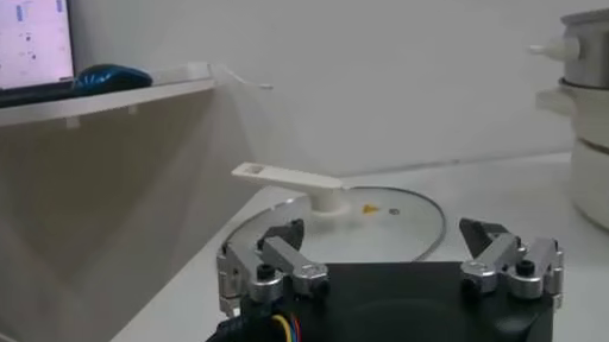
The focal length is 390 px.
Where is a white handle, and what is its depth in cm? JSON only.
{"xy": [324, 187], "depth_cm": 48.6}
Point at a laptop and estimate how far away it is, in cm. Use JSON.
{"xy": [27, 70], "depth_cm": 68.7}
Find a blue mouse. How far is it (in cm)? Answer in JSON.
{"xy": [106, 77], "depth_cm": 49.2}
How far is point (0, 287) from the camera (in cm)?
84.5
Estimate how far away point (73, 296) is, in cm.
83.7
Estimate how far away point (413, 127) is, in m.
0.711
